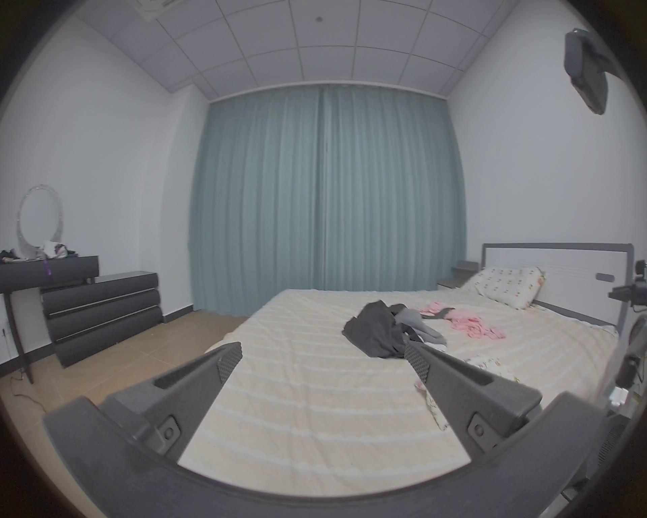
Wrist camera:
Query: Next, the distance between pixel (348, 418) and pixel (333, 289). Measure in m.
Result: 1.50 meters
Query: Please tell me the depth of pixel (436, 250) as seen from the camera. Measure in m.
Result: 1.76 meters
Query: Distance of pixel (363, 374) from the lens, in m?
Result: 0.46 meters
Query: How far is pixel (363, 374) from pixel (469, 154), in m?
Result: 2.44 meters
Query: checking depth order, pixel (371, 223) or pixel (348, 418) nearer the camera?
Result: Pixel (348, 418)
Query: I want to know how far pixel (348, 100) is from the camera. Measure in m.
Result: 1.66 meters
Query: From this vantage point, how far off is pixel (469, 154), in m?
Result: 1.46 meters
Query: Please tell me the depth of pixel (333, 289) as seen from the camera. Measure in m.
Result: 1.80 meters
